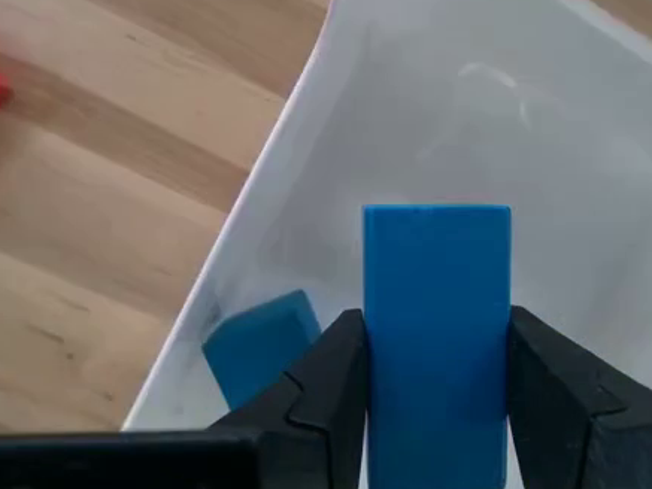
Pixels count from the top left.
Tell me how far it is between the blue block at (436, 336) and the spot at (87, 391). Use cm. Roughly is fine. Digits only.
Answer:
14
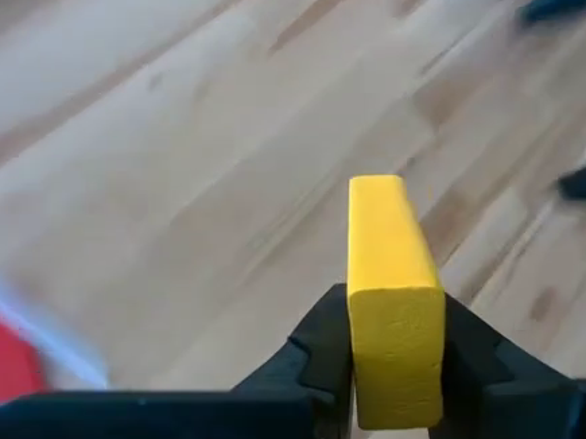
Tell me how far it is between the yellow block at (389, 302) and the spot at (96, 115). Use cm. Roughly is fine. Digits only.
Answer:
29
